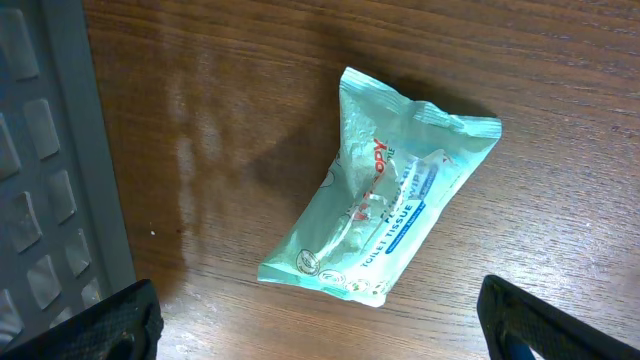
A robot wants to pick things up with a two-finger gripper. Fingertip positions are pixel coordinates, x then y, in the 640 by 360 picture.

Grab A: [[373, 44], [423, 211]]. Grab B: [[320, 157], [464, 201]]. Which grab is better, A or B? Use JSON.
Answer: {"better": "B", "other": "finger_hits_object"}

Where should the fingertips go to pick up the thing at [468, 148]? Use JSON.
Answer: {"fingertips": [[311, 140], [453, 215]]}

